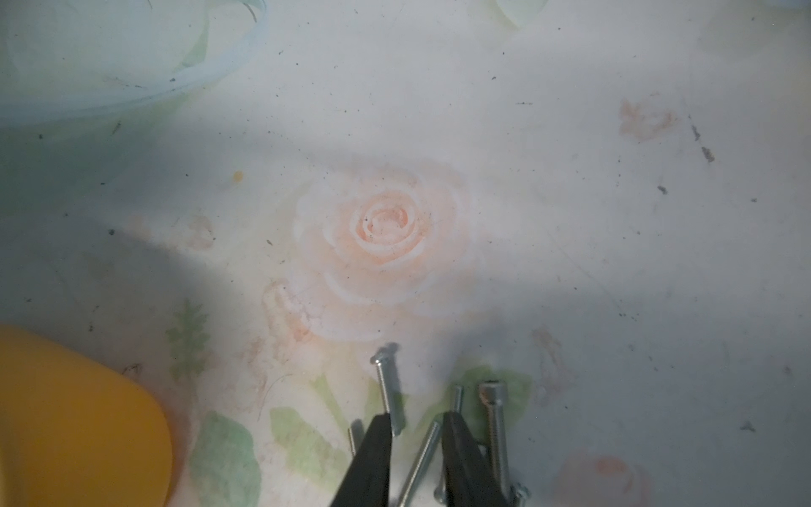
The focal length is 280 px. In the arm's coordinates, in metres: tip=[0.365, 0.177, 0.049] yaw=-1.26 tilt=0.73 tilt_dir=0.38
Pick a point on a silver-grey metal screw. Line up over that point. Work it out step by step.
Silver-grey metal screw: pixel (491, 389)
Where the gripper would land: (416, 404)
Offset right in the image ≈ 0.034 m
Offset up in the image ≈ 0.007 m
Image right, in the arm's axes = (cos(yaw), sin(yaw)) = (cos(-1.26), sin(-1.26)) = (0.306, -0.952)
Image up, in the arm's axes = (-sin(yaw), cos(yaw)) = (0.952, 0.306)
Move = offset right × image right + offset up × image up = 0.034 × (0.306, -0.952) + 0.007 × (0.952, 0.306) = (0.017, -0.030) m
New position = tip + move = (0.365, 0.177) + (0.017, -0.030) = (0.382, 0.147) m
Length of the move = √(0.017² + (-0.030)²) = 0.034 m
Lined up already (within 0.02 m)? 0.034 ≥ 0.02, so no
